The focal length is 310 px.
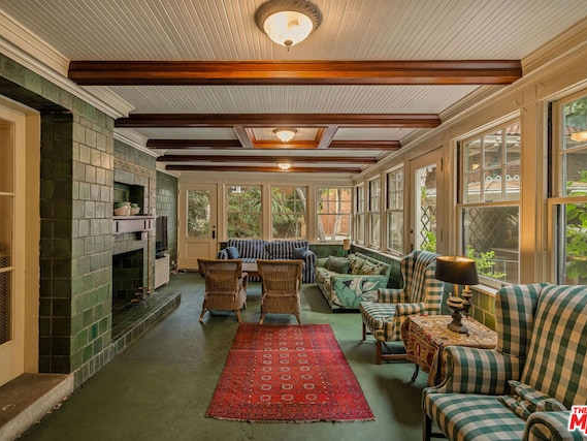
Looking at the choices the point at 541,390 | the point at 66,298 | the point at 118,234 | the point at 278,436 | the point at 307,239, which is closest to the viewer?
the point at 541,390

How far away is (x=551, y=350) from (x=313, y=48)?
2307 mm

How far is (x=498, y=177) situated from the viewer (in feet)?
9.29

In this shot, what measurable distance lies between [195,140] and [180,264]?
161 inches

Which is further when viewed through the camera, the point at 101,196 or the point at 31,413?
the point at 101,196

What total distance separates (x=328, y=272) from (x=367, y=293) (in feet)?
4.44

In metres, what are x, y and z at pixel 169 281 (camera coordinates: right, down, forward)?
(-2.67, 1.31, 6.57)

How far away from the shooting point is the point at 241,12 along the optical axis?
5.84 ft

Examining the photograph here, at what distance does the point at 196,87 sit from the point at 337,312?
3.52 meters

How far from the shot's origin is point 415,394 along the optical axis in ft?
8.30

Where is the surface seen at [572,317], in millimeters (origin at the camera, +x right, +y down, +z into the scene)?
(1432, 499, 1612)

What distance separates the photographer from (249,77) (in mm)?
2355

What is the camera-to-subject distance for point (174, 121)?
139 inches

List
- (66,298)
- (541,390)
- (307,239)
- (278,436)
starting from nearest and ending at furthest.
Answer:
(541,390) < (278,436) < (66,298) < (307,239)

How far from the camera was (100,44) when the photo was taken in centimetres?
212

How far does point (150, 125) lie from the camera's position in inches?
141

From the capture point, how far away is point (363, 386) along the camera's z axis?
2.61 metres

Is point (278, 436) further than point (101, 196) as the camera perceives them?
No

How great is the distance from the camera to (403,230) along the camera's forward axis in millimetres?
4669

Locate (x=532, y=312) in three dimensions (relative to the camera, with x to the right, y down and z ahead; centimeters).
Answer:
(142, 55, 186)

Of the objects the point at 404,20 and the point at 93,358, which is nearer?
the point at 404,20

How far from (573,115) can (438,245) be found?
1.83m

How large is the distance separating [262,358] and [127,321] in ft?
5.69
